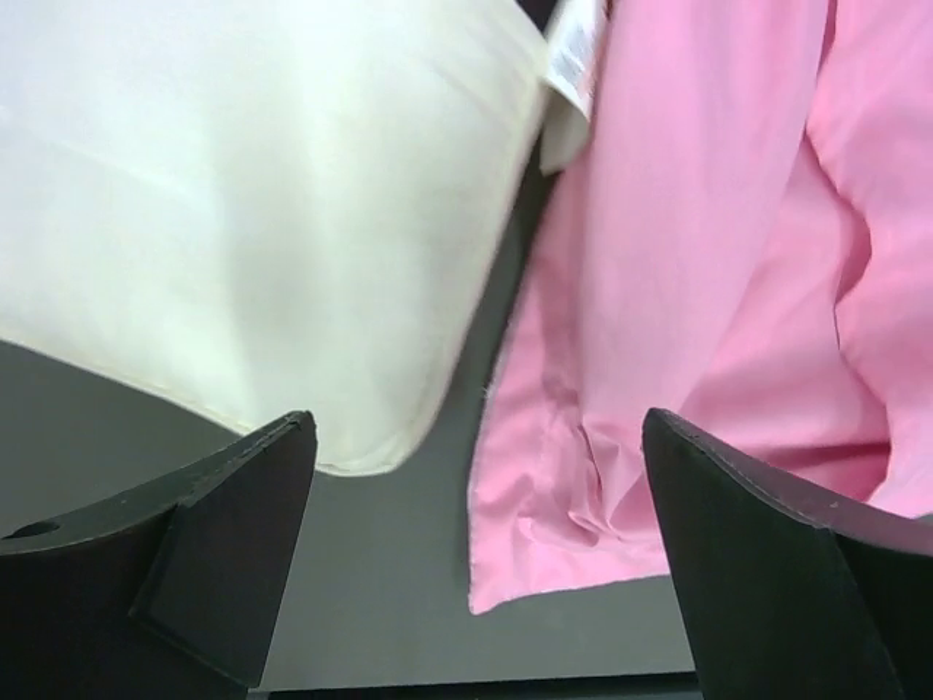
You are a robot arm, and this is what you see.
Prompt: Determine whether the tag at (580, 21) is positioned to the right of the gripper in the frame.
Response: Yes.

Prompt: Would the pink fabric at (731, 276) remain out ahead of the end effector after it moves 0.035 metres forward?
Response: Yes.

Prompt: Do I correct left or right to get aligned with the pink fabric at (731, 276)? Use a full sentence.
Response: Compared with the jaws, the pink fabric at (731, 276) is off to the right.

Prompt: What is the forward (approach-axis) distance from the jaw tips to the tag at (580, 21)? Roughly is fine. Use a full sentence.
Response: The tag at (580, 21) lies ahead of the gripper tips, along the gripper axis, by 5 inches.

